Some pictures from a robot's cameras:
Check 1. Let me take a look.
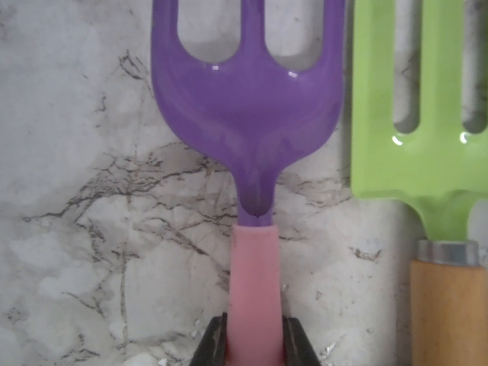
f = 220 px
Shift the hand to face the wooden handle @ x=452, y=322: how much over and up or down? Right: 7.1 centimetres; up: 1.7 centimetres
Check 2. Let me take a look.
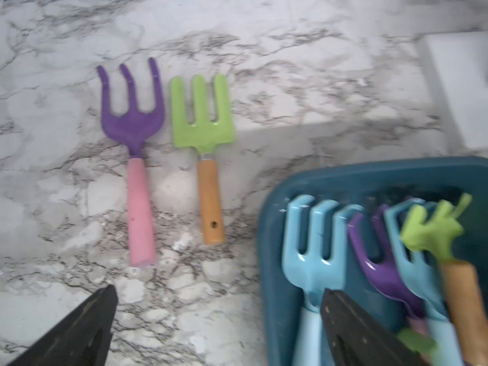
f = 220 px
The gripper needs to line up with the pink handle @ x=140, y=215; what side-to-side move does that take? Left: 7.5 centimetres
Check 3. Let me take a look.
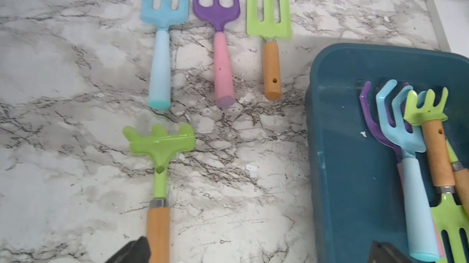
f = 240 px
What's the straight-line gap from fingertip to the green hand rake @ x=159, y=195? About 19.3 centimetres
